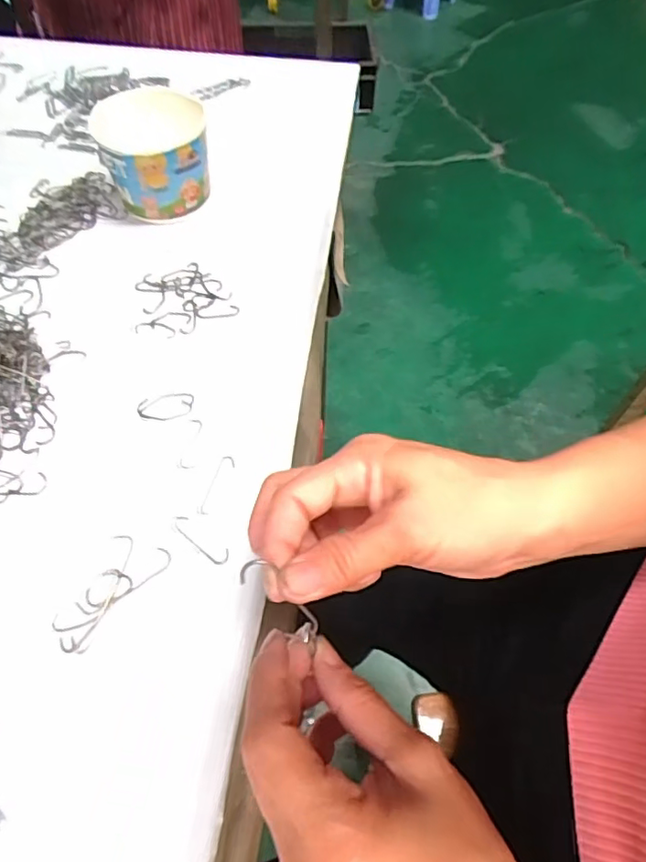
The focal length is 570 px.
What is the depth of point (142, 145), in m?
0.453
